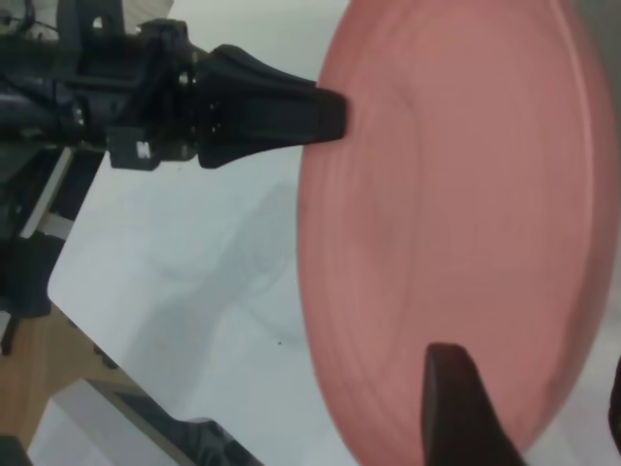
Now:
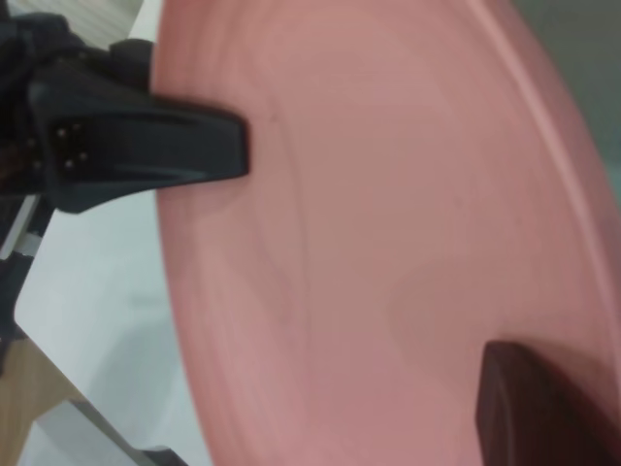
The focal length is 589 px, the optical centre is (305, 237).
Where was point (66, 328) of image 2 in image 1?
[102, 305]
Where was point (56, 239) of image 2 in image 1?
[90, 219]
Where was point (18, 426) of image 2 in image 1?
[27, 404]
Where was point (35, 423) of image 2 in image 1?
[51, 400]
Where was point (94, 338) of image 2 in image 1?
[132, 315]
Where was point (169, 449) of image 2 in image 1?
[211, 421]
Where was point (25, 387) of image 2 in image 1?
[34, 366]
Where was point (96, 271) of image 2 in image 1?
[132, 251]
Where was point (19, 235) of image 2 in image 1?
[43, 215]
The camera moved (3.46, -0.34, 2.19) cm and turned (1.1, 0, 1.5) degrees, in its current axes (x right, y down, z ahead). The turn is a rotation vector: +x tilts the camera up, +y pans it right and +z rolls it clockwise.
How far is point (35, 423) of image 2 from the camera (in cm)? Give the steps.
Same point in image 1: (51, 400)
Lens distortion: small
Without the rotation = (51, 400) rotated by (-1.1, 0, -1.5) degrees = (54, 419)
Parallax in x = 54 - 35 = 19 px
Pixels from centre = 54 - 305 = -251 px
Depth = (focal length * move right - pixels from centre * move ahead) / parallax = (589 * 3.46 - (-251) * 2.19) / 19 = (2037.94 - (-549.69)) / 19 = 2587.63 / 19 = 136.2 cm
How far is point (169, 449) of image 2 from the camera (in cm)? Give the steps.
Same point in image 1: (211, 421)
Lens distortion: small
Without the rotation = (211, 421) rotated by (-1.1, 0, -1.5) degrees = (215, 436)
Parallax in x = 215 - 169 = 46 px
Pixels from centre = 215 - 305 = -90 px
Depth = (focal length * move right - pixels from centre * move ahead) / parallax = (589 * 3.46 - (-90) * 2.19) / 46 = (2037.94 - (-197.1)) / 46 = 2235.04 / 46 = 48.6 cm
